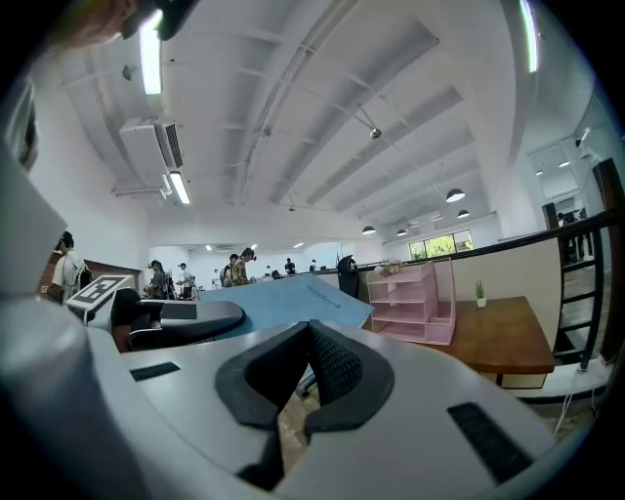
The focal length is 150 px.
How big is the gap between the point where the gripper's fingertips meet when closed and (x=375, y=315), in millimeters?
603

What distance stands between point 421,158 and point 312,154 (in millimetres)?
3013

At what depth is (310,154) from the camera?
9.931ft

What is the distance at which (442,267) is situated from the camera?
0.726 meters

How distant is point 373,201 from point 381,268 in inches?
199.67

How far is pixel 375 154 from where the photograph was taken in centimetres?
305.2

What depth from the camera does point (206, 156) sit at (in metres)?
2.407

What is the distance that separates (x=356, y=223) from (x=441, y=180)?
355.0 centimetres

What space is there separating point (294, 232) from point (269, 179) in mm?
2041

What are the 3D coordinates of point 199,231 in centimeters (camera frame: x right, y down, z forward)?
(-352.2, -48.1, 404.9)

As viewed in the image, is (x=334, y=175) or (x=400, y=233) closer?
(x=334, y=175)

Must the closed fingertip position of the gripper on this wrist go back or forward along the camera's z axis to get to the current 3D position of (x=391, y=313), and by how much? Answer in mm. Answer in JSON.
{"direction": "forward", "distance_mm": 441}

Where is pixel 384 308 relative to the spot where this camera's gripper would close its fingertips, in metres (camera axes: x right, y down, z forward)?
(0.336, 0.220, 0.487)

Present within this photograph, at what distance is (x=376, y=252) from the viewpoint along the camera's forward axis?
6145mm

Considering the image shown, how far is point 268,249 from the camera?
5.622 meters

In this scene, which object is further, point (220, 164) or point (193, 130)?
point (220, 164)

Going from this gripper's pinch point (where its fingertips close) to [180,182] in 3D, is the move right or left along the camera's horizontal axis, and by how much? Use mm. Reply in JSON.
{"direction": "left", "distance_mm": 2458}

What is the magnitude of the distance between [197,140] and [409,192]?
6.309 meters

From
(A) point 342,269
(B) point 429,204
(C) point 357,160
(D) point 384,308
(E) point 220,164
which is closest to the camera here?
(D) point 384,308

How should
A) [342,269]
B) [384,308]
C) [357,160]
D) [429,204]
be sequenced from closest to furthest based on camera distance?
1. [384,308]
2. [342,269]
3. [357,160]
4. [429,204]

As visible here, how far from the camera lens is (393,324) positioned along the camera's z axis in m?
0.607

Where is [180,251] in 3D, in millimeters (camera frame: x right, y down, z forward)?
(-5130, 175, 4710)

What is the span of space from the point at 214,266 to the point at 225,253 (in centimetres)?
65.6

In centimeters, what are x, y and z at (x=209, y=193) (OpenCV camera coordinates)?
(-288.4, -152.1, 361.0)

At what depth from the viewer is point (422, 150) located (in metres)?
2.854

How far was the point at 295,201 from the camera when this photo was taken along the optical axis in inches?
204.55

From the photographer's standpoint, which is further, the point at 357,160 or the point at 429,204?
the point at 429,204
